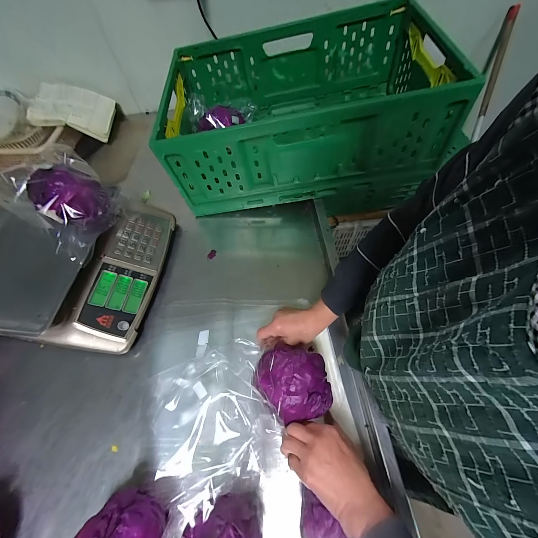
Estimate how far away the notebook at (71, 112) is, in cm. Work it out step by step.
Edges: (30, 100), (113, 121)
Real size ≈ 26.8 cm
Size in the image = √((113 − 30)² + (121 − 100)²) = 86 px
Focal length ≈ 250 px
Depth = focal length × real size / size in the image = 250 × 26.8 / 86 = 77.9 cm
